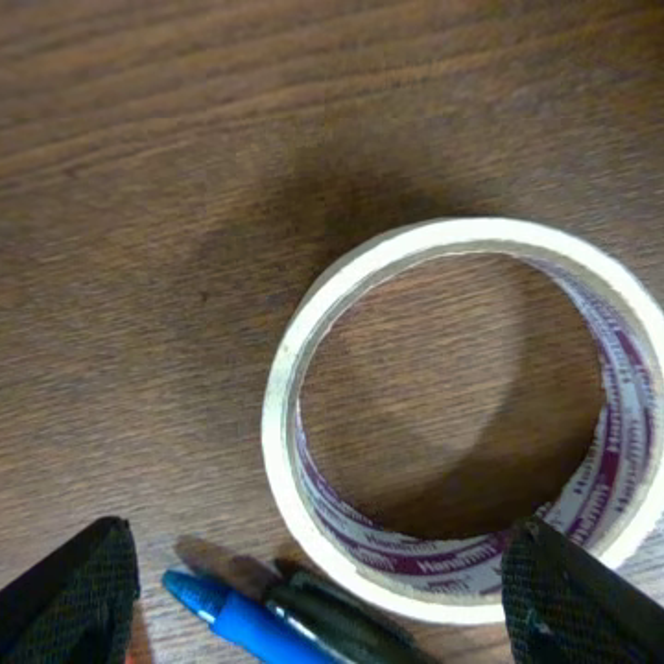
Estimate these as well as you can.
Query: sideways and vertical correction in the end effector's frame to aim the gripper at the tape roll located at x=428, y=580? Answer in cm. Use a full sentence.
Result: To line the gripper up with the tape roll located at x=428, y=580 in its own frame, it should move 2.5 cm to the right and 4.1 cm down.
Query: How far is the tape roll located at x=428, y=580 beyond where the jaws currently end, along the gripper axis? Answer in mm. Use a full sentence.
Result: The axial distance from the jaws to the tape roll located at x=428, y=580 is 29 mm.
